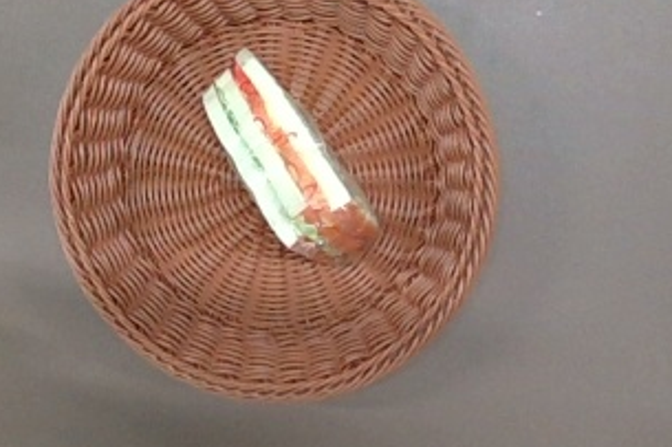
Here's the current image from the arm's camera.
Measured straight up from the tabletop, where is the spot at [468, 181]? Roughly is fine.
0.05 metres
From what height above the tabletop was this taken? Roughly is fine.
0.62 metres
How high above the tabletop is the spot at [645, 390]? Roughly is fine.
0.00 metres
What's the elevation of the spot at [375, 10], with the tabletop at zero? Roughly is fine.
0.05 metres
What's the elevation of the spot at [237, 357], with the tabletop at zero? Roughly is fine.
0.04 metres
